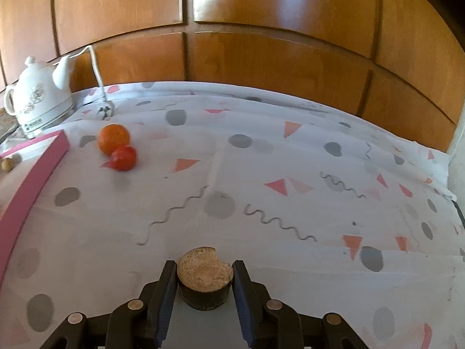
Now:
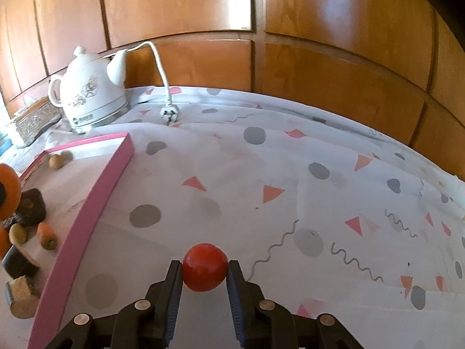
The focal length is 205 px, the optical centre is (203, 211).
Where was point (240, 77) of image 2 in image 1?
[174, 68]
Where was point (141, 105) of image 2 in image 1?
[85, 106]
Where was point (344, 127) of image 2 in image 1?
[280, 103]
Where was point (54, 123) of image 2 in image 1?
[12, 132]
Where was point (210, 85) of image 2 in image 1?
[147, 79]
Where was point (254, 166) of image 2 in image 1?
[172, 143]
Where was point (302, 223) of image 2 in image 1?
[212, 188]
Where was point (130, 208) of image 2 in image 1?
[56, 192]
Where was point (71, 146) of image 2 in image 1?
[19, 149]
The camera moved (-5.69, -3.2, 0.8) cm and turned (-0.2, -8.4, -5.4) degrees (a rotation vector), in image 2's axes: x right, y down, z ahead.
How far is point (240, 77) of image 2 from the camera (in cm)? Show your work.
In image 1: (174, 68)
Lens distortion: too large to triangulate
Depth by eye ≈ 34.6 cm
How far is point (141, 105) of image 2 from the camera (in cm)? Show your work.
In image 1: (85, 106)
Lens distortion: too large to triangulate
Depth by eye ≈ 40.9 cm
